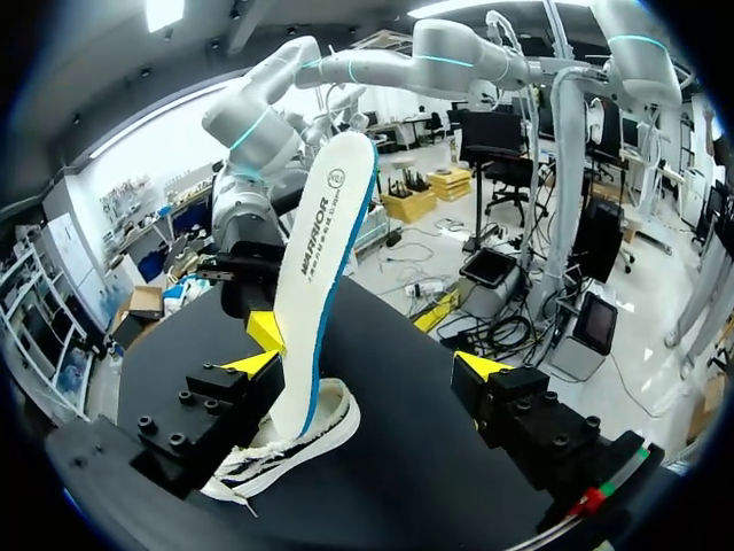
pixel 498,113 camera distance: 1.043 meters.
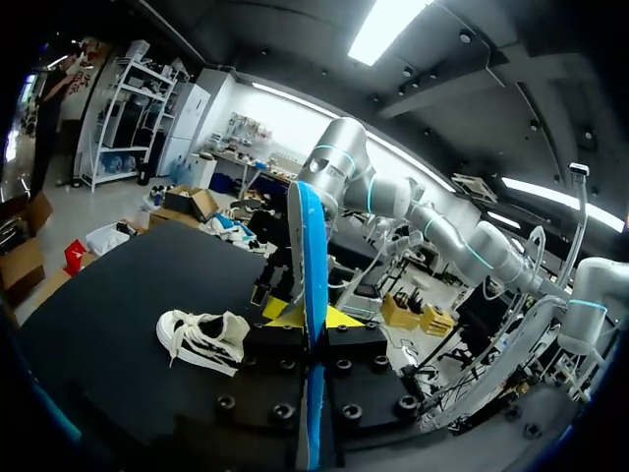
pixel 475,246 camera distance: 0.450 meters.
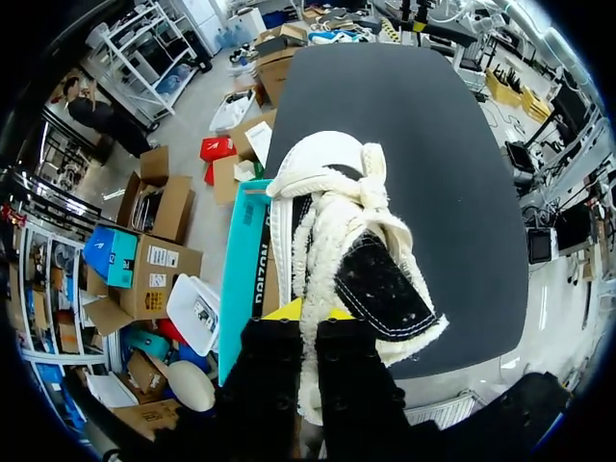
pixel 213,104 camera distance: 1.854 meters.
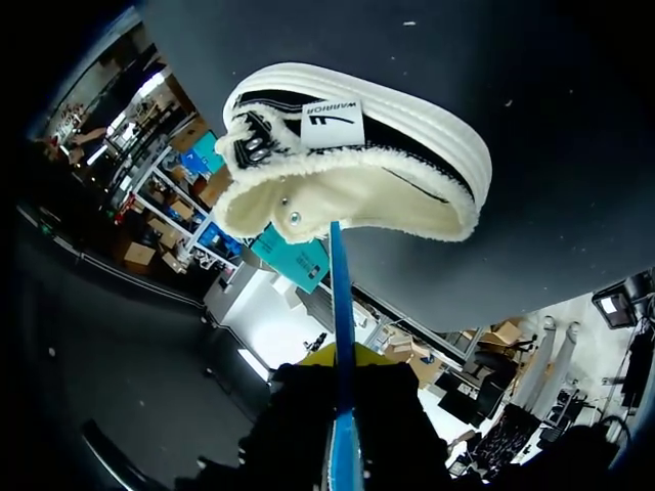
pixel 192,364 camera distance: 2.559 meters.
